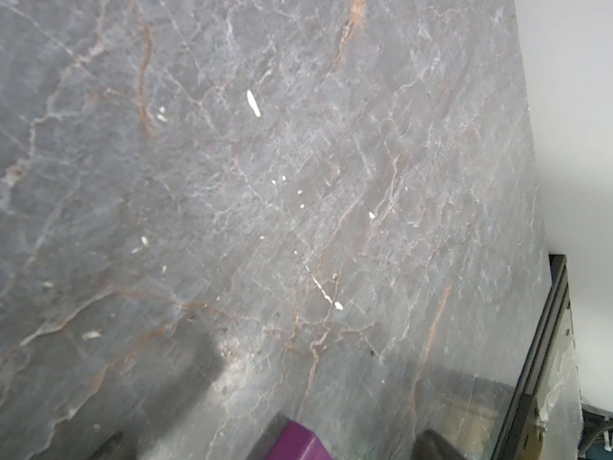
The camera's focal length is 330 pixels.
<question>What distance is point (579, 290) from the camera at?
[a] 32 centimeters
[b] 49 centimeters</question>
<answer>[b]</answer>
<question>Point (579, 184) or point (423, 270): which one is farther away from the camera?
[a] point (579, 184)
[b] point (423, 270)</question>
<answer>[a]</answer>
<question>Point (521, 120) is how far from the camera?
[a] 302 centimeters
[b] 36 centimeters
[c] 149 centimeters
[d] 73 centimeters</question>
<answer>[b]</answer>
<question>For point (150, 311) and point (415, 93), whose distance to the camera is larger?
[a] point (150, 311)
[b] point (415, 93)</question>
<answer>[b]</answer>
